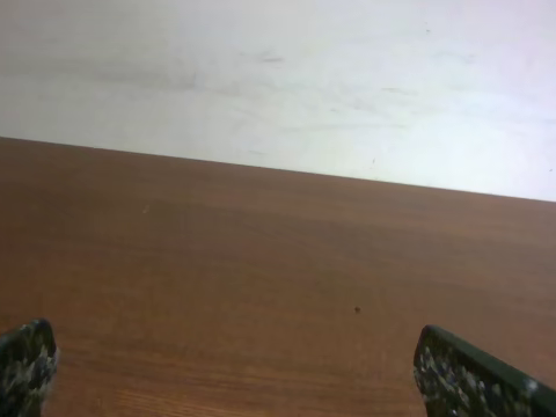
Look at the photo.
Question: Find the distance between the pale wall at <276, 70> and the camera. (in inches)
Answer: About 22.0 in.

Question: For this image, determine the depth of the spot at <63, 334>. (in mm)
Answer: About 290 mm.

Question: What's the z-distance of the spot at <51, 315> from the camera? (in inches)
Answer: About 12.0 in.

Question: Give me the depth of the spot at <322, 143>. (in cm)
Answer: About 60.9 cm.

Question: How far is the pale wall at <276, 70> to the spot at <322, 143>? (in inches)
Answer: About 5.3 in.

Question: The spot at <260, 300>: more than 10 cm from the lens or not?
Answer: Yes.

